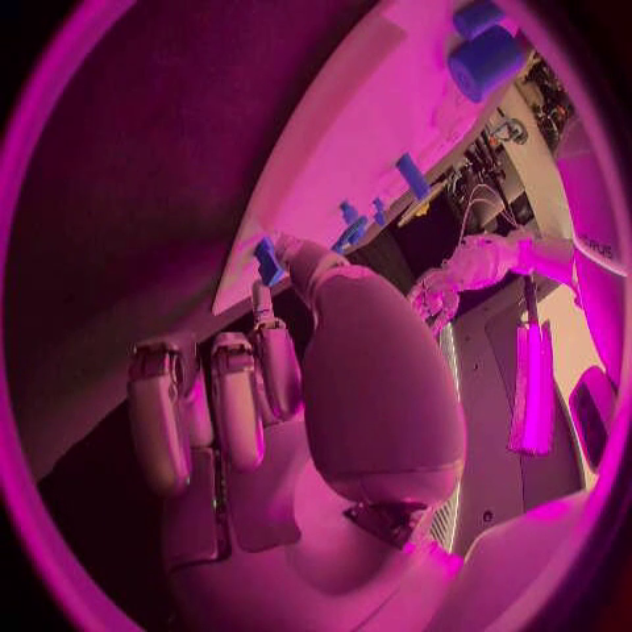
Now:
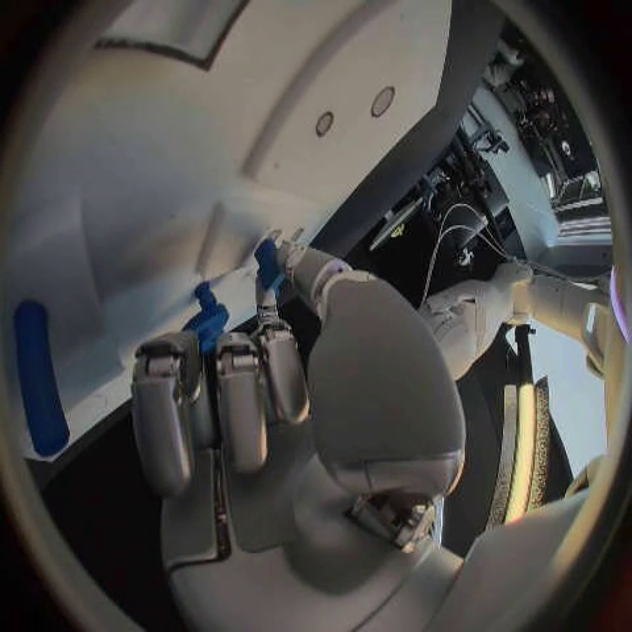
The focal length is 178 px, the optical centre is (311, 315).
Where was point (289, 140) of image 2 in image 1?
[432, 150]
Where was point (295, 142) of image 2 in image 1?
[432, 150]
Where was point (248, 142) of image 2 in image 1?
[425, 147]
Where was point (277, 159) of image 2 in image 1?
[427, 155]
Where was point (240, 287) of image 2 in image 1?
[373, 211]
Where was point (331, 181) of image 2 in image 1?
[426, 164]
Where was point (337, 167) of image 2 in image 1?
[431, 159]
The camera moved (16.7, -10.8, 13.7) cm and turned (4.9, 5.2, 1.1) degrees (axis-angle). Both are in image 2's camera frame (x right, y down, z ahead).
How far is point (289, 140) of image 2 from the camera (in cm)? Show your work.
Match in image 1: (432, 150)
Lens distortion: too large to triangulate
Depth by eye ≈ 7.4 cm
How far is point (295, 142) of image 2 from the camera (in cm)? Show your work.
Match in image 1: (432, 150)
Lens distortion: too large to triangulate
Depth by eye ≈ 7.8 cm
